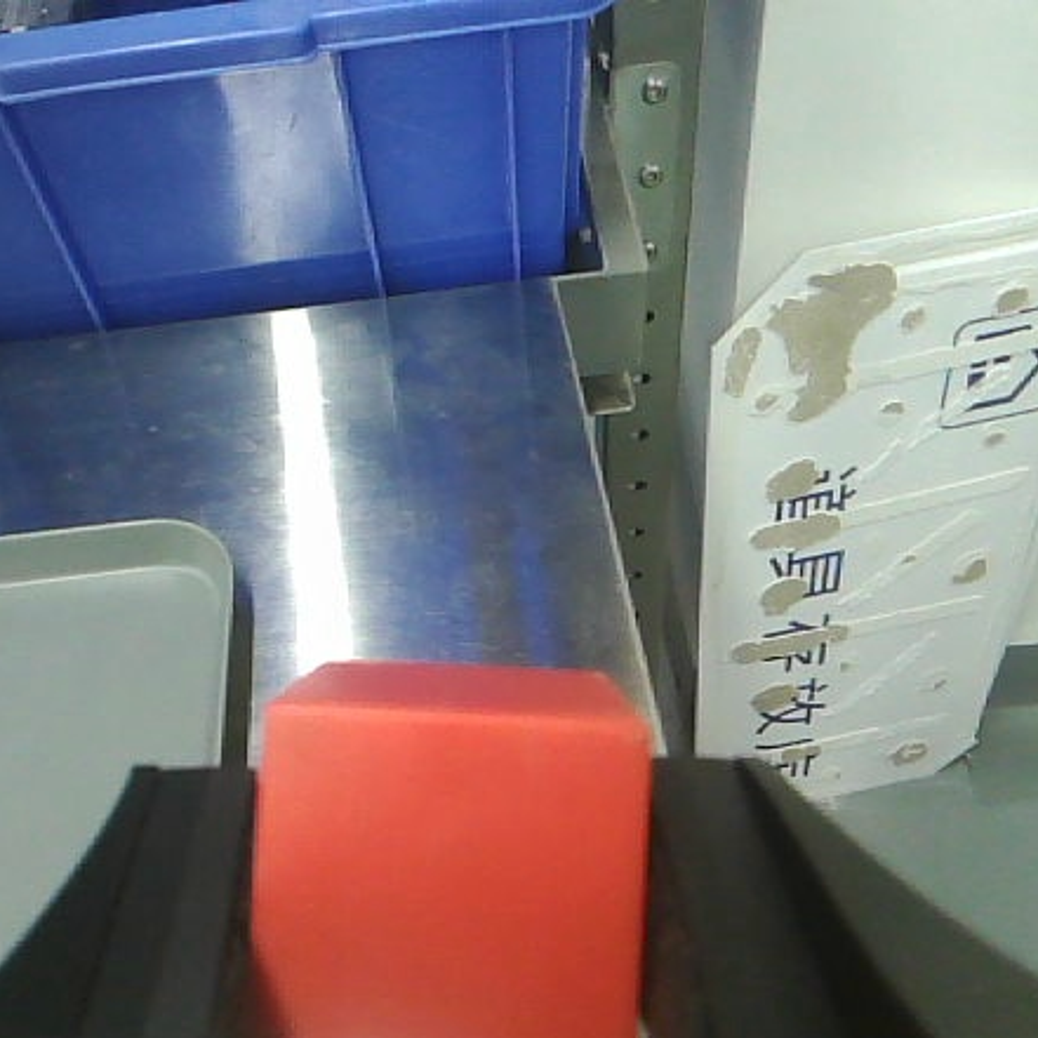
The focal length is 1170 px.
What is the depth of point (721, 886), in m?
0.094
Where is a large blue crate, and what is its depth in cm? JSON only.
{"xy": [161, 168], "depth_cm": 48.7}
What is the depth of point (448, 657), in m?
0.391
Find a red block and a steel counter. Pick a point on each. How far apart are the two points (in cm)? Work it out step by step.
Red block: pixel (446, 824), depth ≈ 9.6 cm
Steel counter: pixel (401, 450), depth ≈ 46.4 cm
Offset across the image ≈ 5.7 cm
Depth offset = 46.4 − 9.6 = 36.8 cm
Straight-line distance = √(offset across the image² + depth offset²) = √(5.7² + 36.8²) = 37.2 cm
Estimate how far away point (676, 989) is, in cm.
9.1
